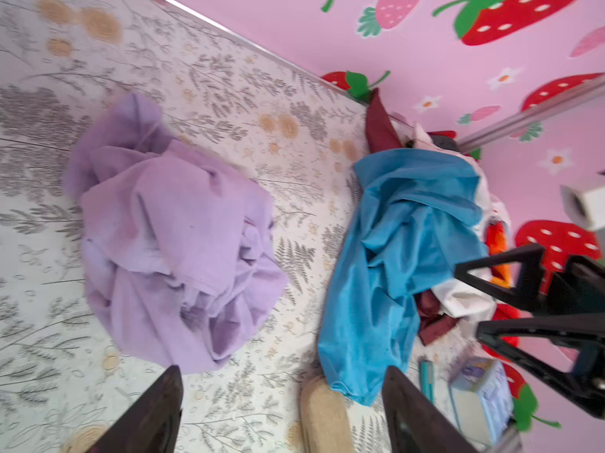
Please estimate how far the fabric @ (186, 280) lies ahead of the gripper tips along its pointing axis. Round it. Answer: 0.11 meters
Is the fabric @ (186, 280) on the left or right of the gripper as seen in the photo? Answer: Left
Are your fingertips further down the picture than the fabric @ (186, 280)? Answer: Yes
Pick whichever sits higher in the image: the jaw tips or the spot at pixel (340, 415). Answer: The jaw tips
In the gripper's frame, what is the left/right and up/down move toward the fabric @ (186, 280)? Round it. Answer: Left 0.08 meters, then down 0.04 meters
